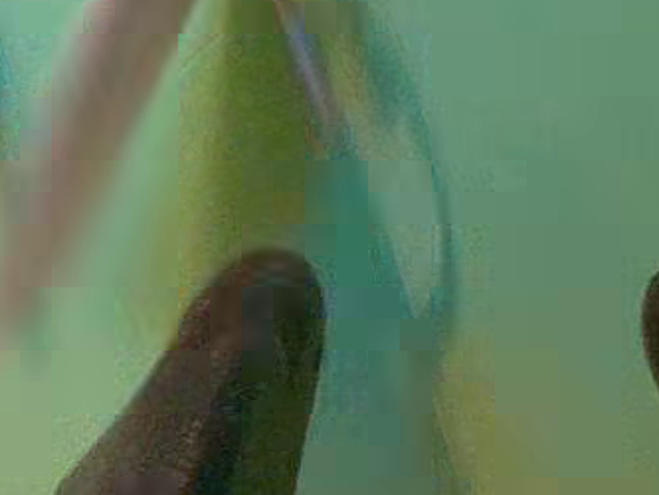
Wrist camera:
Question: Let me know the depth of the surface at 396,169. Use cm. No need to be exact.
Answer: The surface at 396,169 appears at a camera distance of 13 cm.

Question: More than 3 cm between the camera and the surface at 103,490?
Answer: Yes

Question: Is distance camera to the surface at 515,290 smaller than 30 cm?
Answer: Yes

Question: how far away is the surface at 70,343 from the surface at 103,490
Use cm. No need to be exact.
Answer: The actual distance between the surface at 103,490 and the surface at 70,343 is close to 11 cm.

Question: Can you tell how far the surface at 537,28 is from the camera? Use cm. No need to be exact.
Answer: Along the camera's viewing axis, the surface at 537,28 is 12 cm out.

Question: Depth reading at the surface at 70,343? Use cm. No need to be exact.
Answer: Seen from the camera, the surface at 70,343 lies at a depth of 17 cm.

